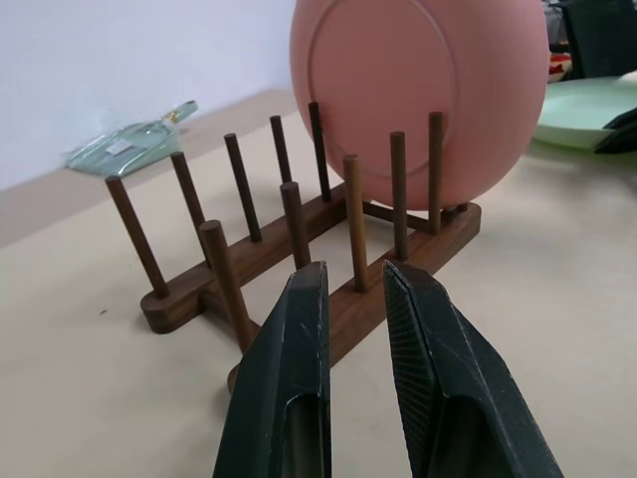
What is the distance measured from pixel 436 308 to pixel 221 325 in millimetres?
186

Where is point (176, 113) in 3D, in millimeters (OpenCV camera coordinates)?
(-230, -207, 632)

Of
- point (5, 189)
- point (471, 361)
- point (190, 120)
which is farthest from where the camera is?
point (190, 120)

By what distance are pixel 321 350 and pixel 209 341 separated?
17.8 cm

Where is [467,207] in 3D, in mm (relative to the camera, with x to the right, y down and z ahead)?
(106, -24, 280)

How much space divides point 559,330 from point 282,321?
7.33 inches

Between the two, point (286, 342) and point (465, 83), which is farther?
point (465, 83)

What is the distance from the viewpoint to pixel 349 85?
0.864ft

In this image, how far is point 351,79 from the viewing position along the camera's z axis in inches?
10.23

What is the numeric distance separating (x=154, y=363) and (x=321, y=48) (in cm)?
22.6

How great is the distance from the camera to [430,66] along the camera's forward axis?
219mm

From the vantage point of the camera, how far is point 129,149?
1.847 feet

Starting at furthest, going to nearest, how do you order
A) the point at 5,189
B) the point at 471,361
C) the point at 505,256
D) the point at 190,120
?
the point at 190,120 → the point at 5,189 → the point at 505,256 → the point at 471,361

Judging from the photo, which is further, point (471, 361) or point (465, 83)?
point (465, 83)

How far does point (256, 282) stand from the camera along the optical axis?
0.27 meters

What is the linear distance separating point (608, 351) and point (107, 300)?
30.2 cm

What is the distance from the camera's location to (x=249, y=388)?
6.2 centimetres

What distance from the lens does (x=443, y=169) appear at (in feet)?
0.80

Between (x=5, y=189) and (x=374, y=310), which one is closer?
(x=374, y=310)

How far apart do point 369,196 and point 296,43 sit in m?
0.12

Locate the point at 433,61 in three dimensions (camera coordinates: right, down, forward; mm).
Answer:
(63, -100, 216)

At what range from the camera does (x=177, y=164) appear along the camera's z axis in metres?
0.23

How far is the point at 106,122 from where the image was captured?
2.121 feet
